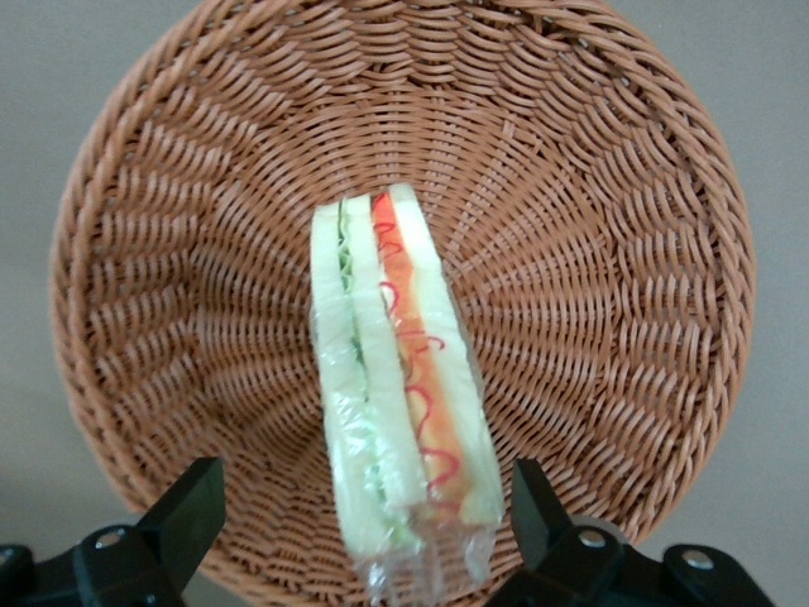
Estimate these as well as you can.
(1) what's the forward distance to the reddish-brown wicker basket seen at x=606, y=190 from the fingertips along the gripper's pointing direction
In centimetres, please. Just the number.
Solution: 8.2
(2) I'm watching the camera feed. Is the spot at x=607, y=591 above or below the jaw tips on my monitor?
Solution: below
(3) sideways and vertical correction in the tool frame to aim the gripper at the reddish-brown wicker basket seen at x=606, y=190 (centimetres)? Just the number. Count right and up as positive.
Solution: +10.6, +9.6
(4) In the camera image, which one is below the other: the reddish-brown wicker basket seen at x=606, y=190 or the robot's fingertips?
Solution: the robot's fingertips
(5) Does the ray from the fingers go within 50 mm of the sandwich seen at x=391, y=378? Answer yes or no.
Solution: yes
